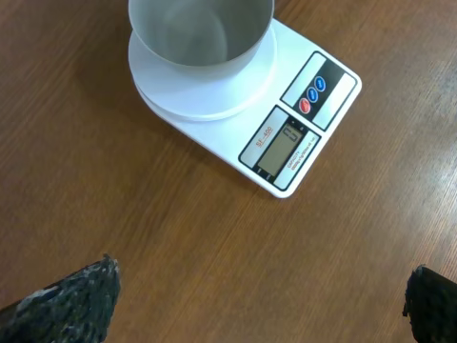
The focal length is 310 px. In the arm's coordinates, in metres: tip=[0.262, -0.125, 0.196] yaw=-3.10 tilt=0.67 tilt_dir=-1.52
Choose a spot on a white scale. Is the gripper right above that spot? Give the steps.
White scale: pixel (260, 113)
Spot straight below the gripper: (267, 253)
Error right in the image: about -0.007 m
Error up in the image: about 0.133 m
Image right, in the arm's axes = (cos(yaw), sin(yaw)) = (cos(-3.10), sin(-3.10)) = (-0.999, -0.042)
Image up, in the arm's axes = (-sin(yaw), cos(yaw)) = (0.042, -0.999)
Move = error right * image right + error up * image up = -0.007 * (-0.999, -0.042) + 0.133 * (0.042, -0.999) = (0.013, -0.133) m
New position = tip + move = (0.262, -0.125) + (0.013, -0.133) = (0.275, -0.258) m
Distance to move = sqrt(0.013^2 + (-0.133)^2) = 0.134 m
Lined up (within 0.02 m)? 0.134 >= 0.02, so no
